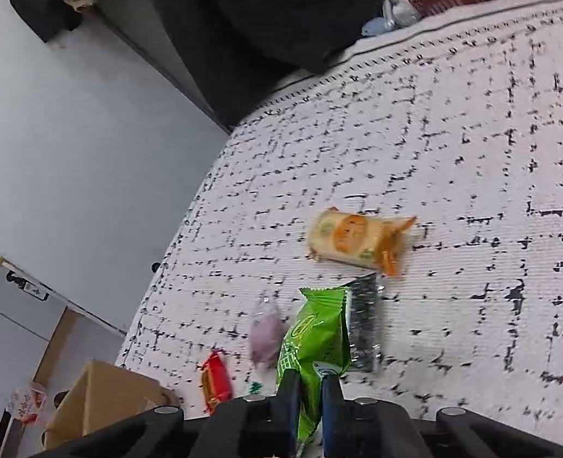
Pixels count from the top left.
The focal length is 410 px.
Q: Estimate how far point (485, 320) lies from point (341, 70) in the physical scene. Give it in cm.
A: 41.4 cm
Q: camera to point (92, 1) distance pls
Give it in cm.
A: 108.6 cm
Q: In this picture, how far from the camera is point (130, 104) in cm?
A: 146.7 cm
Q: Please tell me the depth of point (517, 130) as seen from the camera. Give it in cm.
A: 25.9 cm
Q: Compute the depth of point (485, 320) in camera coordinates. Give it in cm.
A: 19.8 cm
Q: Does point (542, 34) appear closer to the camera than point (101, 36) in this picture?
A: yes
